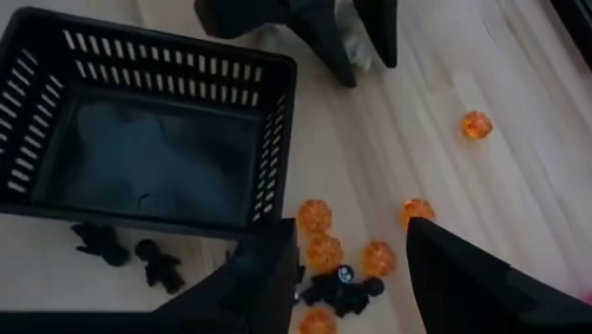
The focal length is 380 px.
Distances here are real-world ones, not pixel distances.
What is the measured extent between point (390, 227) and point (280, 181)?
0.10 m

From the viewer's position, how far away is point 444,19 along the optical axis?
0.34m

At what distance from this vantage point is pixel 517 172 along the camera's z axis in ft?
0.97

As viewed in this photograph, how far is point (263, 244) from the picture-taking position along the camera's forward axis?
8.6 centimetres

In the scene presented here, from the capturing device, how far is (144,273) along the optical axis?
8.88 inches

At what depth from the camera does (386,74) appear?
1.006 ft

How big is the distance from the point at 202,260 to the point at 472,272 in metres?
0.19

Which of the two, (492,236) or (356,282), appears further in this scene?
(492,236)

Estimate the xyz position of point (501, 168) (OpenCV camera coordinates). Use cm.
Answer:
(16.3, 0.1, 29.5)

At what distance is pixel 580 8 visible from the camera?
1.152 feet

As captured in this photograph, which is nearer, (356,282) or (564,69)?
(356,282)

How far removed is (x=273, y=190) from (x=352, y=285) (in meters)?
0.08

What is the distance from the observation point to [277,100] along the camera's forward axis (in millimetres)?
245

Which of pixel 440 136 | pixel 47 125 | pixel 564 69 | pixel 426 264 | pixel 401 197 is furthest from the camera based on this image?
pixel 564 69

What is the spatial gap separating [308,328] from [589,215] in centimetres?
24.5

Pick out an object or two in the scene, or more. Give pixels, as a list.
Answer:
- black mesh basket (111, 109)

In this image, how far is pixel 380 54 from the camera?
0.974ft

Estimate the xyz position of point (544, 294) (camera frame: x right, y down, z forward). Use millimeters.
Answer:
(41, 21, 61)
